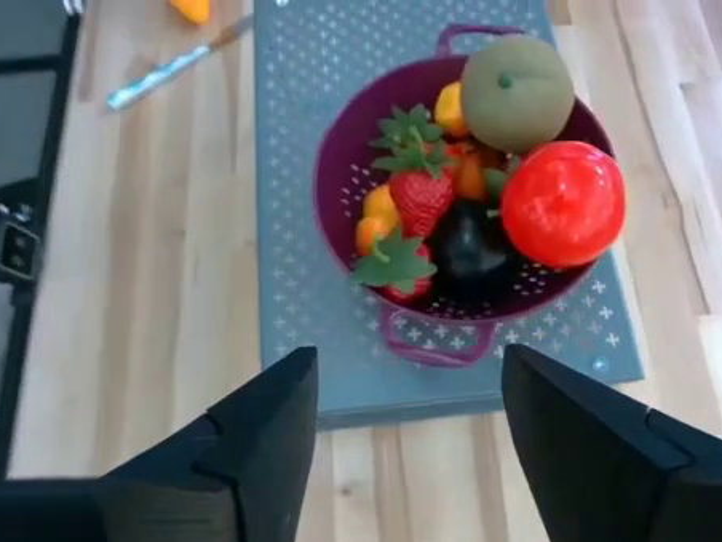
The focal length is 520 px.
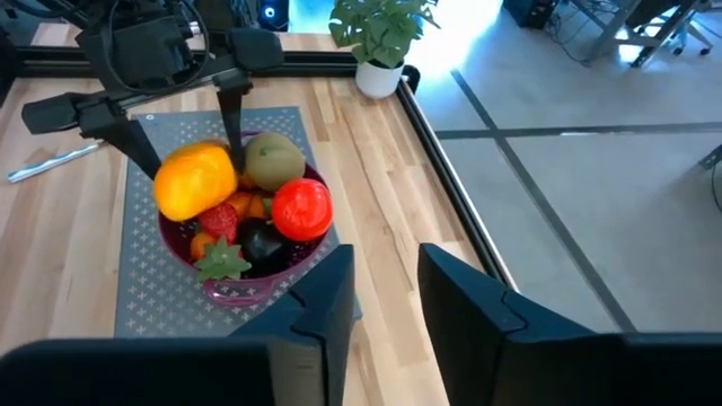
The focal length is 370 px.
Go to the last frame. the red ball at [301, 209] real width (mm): 51
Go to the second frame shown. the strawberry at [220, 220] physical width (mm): 32
